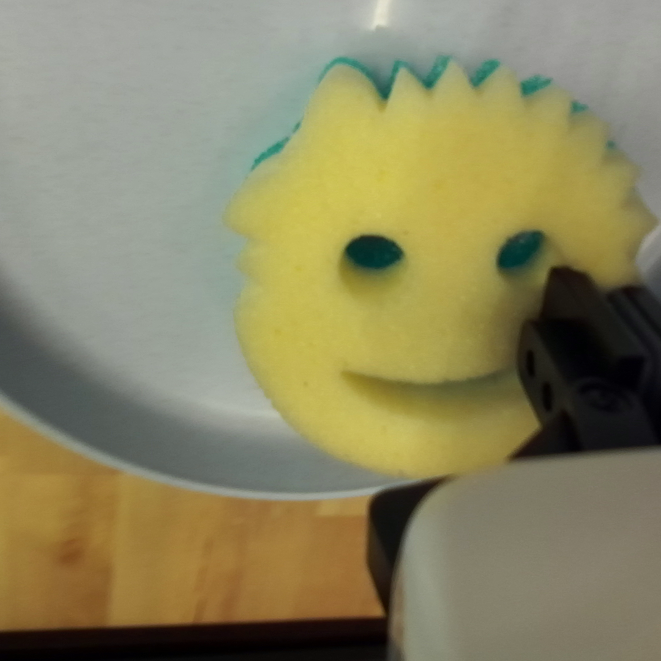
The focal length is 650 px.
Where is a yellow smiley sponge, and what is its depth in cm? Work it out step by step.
Position in the image: (443, 184)
Edge pixels: (302, 435), (541, 78)
Apparent span = sqrt((541 - 302)^2 + (435 - 78)^2) = 430 px
Real span: about 9.8 cm
Depth = focal length * real span / apparent span = 650 * 9.8 / 430 = 14.8 cm
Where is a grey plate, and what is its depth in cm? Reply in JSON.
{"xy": [31, 134], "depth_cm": 15.8}
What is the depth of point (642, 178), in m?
0.196
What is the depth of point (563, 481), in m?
0.076
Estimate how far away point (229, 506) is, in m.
0.232
